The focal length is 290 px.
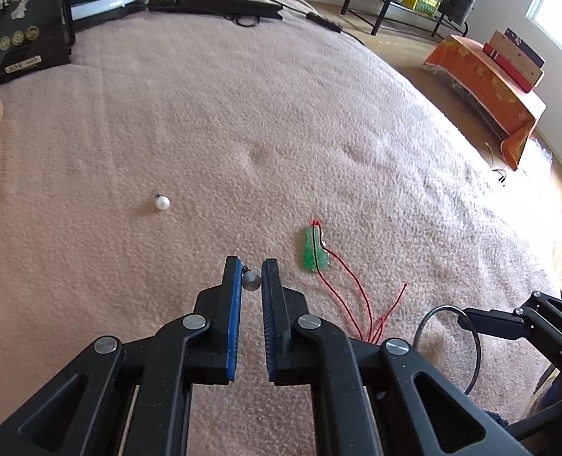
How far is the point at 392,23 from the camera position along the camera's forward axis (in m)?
1.770

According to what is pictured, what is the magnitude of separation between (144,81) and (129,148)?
0.298ft

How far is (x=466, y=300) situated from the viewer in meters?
0.199

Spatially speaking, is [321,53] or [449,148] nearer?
[449,148]

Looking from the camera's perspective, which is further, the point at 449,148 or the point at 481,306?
the point at 449,148

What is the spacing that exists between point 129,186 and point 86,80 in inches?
5.93

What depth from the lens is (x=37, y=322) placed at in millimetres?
108

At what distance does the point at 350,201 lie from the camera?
211 mm

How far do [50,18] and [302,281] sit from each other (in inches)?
13.48

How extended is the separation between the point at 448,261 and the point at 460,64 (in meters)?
1.547

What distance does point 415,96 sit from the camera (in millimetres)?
354

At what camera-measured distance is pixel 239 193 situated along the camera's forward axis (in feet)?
0.612

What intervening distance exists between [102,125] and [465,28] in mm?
3208

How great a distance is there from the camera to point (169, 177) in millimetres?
177

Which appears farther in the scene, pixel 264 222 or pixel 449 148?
pixel 449 148

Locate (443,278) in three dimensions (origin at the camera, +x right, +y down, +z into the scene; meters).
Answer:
(0.132, 0.044, 0.203)

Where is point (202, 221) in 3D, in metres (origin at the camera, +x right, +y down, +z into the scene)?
(-0.047, -0.003, 0.169)

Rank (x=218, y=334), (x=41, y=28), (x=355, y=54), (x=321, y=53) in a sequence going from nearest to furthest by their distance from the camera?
(x=218, y=334) → (x=41, y=28) → (x=321, y=53) → (x=355, y=54)

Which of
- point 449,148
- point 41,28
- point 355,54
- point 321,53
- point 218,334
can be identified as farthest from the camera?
point 355,54

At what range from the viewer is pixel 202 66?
25.1cm

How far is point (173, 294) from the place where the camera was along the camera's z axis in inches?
5.66

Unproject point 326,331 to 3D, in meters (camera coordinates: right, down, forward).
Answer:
(0.014, 0.031, 0.081)

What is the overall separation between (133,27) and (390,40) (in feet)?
5.985
